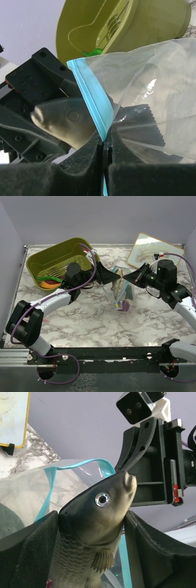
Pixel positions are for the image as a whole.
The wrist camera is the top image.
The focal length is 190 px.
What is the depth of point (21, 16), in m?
0.676
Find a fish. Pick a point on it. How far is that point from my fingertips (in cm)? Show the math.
Where the fingertips would meet: pixel (106, 129), depth ≈ 14.9 cm
Fish: pixel (64, 120), depth ≈ 17.5 cm
Forward = object depth - fingertip depth = 17.5 - 14.9 = 2.6 cm
Right of the fingertips ≈ -4.0 cm
Down from the fingertips ≈ -0.5 cm
Straight-line distance = √(forward² + right² + down²) = √(2.6² + (-4.0)² + (-0.5)²) = 4.8 cm
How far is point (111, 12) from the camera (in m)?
0.594
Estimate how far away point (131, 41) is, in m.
0.347
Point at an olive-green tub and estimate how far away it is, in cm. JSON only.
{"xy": [121, 26], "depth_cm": 30.5}
